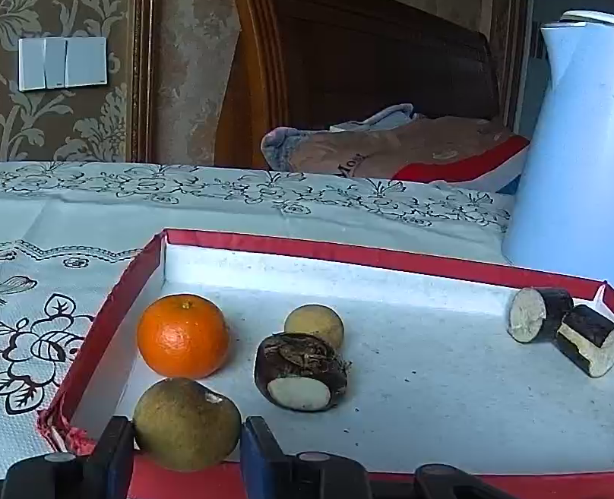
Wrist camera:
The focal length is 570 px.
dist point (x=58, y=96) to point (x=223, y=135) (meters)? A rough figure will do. 0.4
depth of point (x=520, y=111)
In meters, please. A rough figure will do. 3.6
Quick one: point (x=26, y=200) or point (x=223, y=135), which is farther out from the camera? point (x=223, y=135)
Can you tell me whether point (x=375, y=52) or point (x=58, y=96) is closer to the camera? point (x=58, y=96)
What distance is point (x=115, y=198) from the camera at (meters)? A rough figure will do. 0.5
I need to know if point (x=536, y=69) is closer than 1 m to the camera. no
